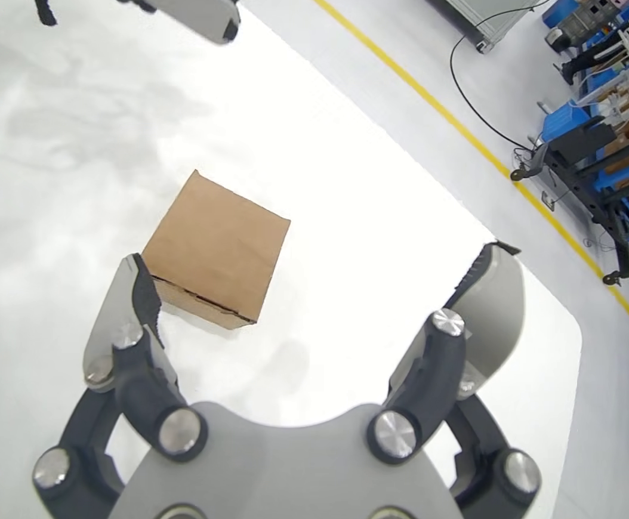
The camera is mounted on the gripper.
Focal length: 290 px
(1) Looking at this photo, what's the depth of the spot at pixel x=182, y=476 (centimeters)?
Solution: I'd say 5.5cm.
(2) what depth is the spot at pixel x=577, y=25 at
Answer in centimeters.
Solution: About 377.5cm.
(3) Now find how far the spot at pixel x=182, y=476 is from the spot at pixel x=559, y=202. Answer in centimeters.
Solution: Roughly 271.1cm.
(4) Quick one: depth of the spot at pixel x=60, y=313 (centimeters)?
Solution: Roughly 20.9cm from the viewpoint.
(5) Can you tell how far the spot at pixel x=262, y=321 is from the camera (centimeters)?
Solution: It's about 27.4cm away.
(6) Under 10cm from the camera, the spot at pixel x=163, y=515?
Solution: Yes.
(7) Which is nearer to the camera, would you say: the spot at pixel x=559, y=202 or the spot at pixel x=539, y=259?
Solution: Going with the spot at pixel x=539, y=259.
